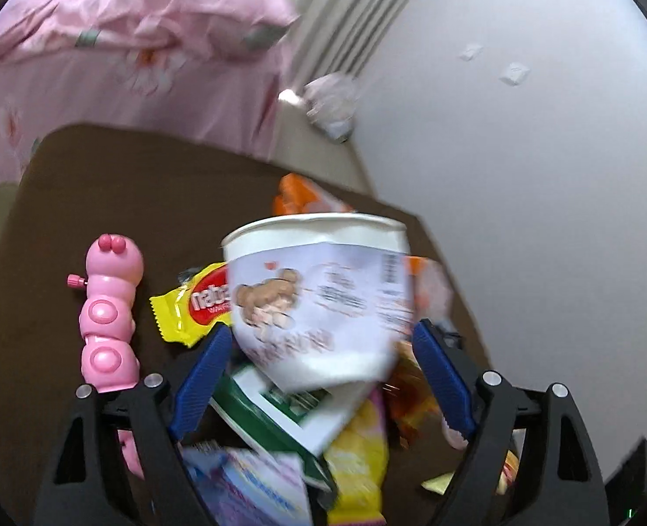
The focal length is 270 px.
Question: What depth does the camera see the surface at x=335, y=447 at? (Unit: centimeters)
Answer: Roughly 13.5 cm

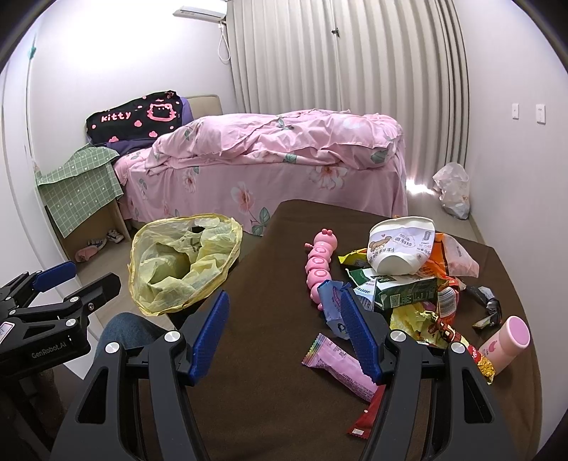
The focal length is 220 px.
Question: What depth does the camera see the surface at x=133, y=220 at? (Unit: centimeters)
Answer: Roughly 145.7 cm

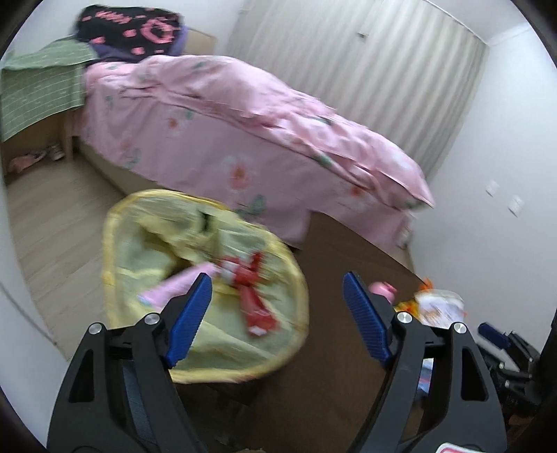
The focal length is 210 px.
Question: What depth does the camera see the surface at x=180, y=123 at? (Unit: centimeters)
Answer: Roughly 59.2 cm

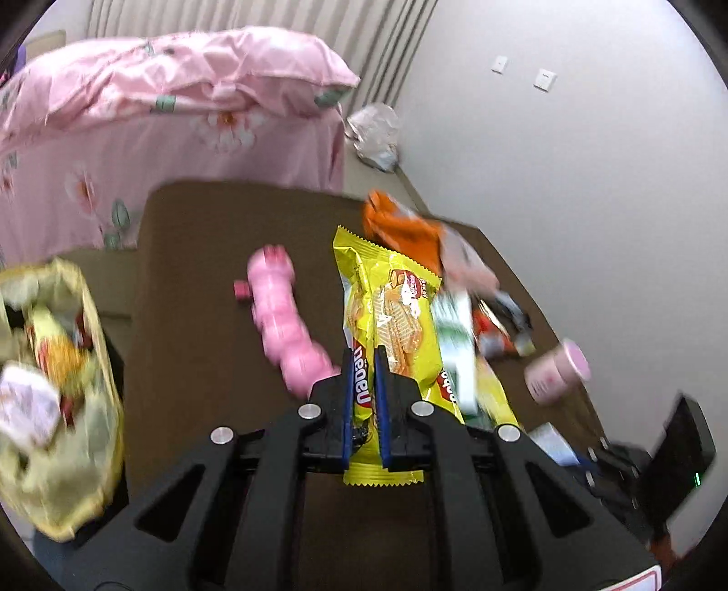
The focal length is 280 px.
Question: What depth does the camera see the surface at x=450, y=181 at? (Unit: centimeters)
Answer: Roughly 128.1 cm

